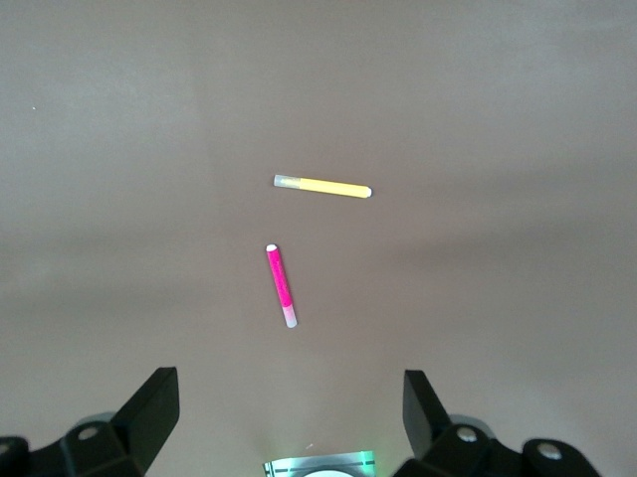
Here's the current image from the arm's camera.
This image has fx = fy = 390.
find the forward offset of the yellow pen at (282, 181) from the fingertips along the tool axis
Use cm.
Around 37.7 centimetres

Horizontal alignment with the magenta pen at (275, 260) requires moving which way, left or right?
Left

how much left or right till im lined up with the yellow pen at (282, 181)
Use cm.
3.9 centimetres left

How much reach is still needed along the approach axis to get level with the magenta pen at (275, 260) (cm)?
Around 40.0 centimetres

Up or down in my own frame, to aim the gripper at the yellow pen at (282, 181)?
Up

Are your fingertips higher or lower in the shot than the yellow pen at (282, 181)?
Lower

